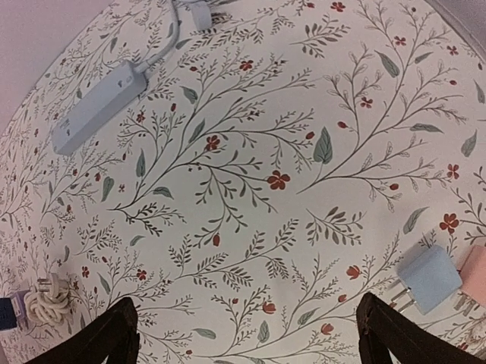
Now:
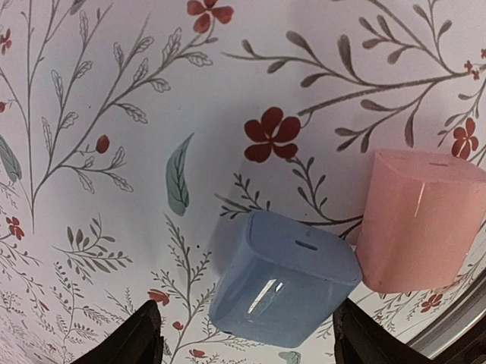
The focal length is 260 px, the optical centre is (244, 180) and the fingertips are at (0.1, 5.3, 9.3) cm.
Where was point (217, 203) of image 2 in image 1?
[420, 236]
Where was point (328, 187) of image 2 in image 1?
[456, 252]
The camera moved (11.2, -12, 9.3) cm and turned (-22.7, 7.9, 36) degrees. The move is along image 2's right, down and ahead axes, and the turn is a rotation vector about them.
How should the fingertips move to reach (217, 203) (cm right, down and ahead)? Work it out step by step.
Match in image 1: (420, 236)
Lens distortion: too large to triangulate
Estimated depth ≈ 9.4 cm
Right of the camera = (x - centre x) × depth / focal length = (217 - 244) × 9.4 / 260 = -1.0 cm
Down from the camera = (y - centre y) × depth / focal length = (203 - 180) × 9.4 / 260 = 0.8 cm
From the fingertips = (right, down, depth) - fingertips = (-1.0, 0.8, 9.4) - (0.1, 5.3, 9.3) = (-1.1, -4.5, 0.1) cm
If I closed now, would that point be between the fingertips? no
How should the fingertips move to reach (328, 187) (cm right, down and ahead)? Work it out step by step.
Match in image 1: (456, 252)
Lens distortion: too large to triangulate
Estimated depth ≈ 8.8 cm
Right of the camera ≈ 3.0 cm
Down from the camera ≈ 0.3 cm
From the fingertips = (right, down, depth) - fingertips = (3.0, 0.3, 8.8) - (0.1, 5.3, 9.3) = (2.9, -5.0, -0.5) cm
If I closed now, would that point be between the fingertips? no
